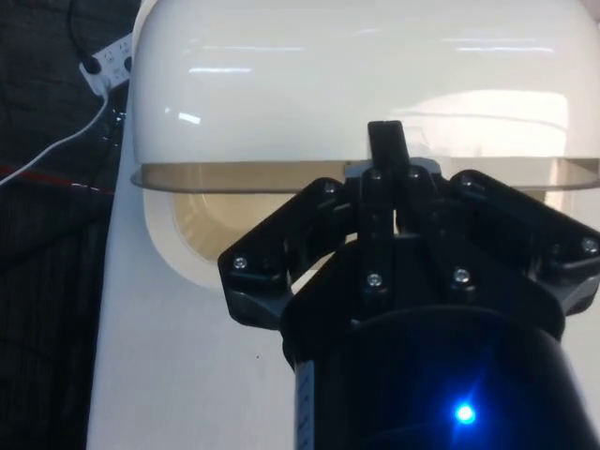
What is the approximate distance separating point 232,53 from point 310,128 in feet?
0.198

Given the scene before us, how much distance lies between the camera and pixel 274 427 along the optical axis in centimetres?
66.5

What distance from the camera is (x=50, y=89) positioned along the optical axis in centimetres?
138.6

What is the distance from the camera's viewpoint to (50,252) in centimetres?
146.5

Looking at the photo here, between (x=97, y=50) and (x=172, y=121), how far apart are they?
1168 mm

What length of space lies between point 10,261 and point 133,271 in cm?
39.6

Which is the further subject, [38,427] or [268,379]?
[38,427]

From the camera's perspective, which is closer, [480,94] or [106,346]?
[480,94]

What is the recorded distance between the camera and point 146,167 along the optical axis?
350 mm

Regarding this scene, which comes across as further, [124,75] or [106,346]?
[124,75]

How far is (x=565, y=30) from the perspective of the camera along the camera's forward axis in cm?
31.8

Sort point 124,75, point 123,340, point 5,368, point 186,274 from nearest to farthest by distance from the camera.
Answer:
point 186,274 → point 123,340 → point 124,75 → point 5,368

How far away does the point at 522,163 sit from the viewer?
328 millimetres

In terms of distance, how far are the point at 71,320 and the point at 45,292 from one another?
96mm

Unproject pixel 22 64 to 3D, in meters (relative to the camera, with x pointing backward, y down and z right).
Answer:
(-1.375, -0.408, -0.668)

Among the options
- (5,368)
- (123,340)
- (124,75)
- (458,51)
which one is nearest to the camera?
(458,51)

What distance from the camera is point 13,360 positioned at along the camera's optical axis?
5.027 feet

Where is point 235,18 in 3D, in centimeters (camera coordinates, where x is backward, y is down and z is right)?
(-31.9, -12.0, -3.7)

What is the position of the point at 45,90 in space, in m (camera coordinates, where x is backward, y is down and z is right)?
(-1.387, -0.348, -0.618)

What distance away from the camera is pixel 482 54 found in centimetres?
31.7

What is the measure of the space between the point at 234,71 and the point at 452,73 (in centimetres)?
12.1

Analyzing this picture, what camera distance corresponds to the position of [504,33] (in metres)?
0.316

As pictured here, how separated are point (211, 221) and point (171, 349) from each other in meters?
0.162
